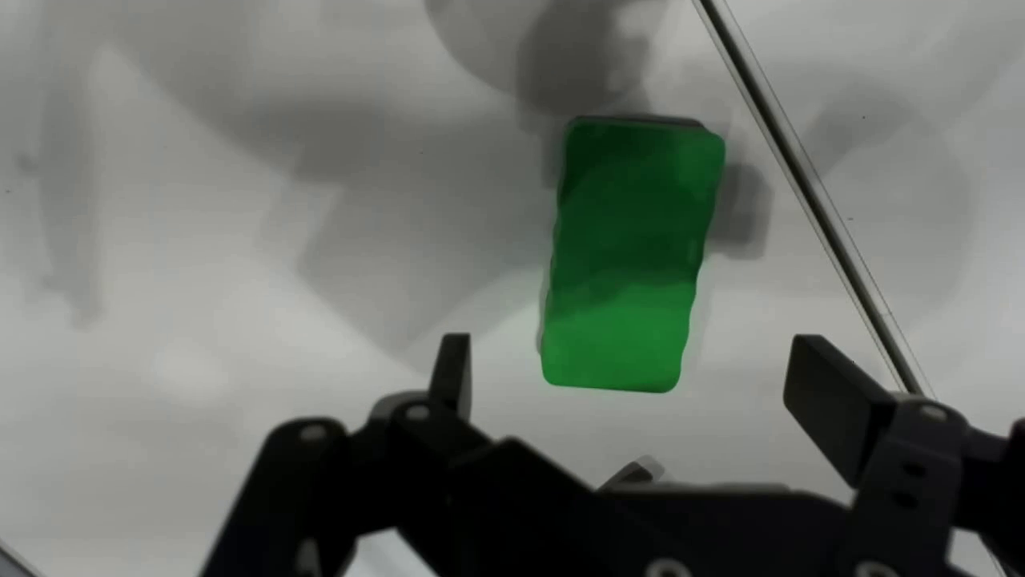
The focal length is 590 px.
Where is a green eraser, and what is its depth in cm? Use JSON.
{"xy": [642, 171], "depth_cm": 19.8}
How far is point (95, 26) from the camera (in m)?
0.20
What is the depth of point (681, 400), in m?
0.26
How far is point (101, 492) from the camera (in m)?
0.28
